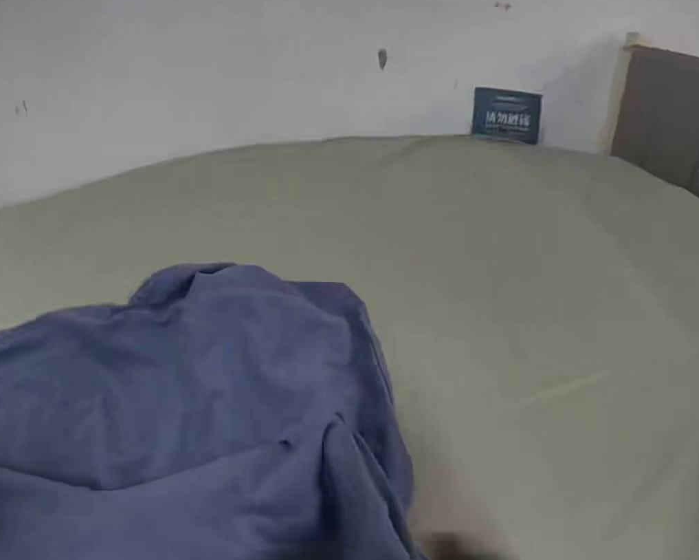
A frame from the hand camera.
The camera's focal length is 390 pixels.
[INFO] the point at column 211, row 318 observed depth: 23.8 cm.
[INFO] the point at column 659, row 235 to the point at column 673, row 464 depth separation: 23.7 cm.
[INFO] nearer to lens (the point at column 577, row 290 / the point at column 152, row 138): The point at column 577, row 290.
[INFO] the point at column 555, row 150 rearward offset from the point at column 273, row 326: 56.8 cm.
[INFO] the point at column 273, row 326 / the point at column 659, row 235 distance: 49.0 cm.
